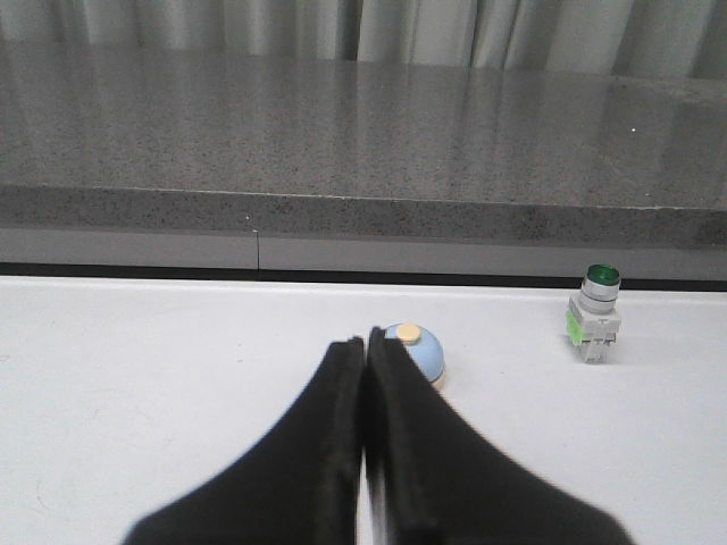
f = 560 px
The depth of point x=135, y=192 exceeds that of point x=167, y=485 by 14.7 centimetres.
The segment joining point x=167, y=485 and point x=545, y=68 has a length of 108.1 centimetres.
Along the camera's viewing axis, point x=247, y=481 is 6.7 centimetres out.
The real-world distance between point x=110, y=300 and point x=440, y=317 is approximately 30.3 centimetres.
Looking through the camera, point x=110, y=300 is about 51.4 centimetres away.
Point x=210, y=18 sits 107.5 centimetres from the camera.
Looking at point x=440, y=317 and point x=545, y=68, the one further back is point x=545, y=68.
The estimated distance from point x=210, y=18 to point x=247, y=481 is 114.6 centimetres.
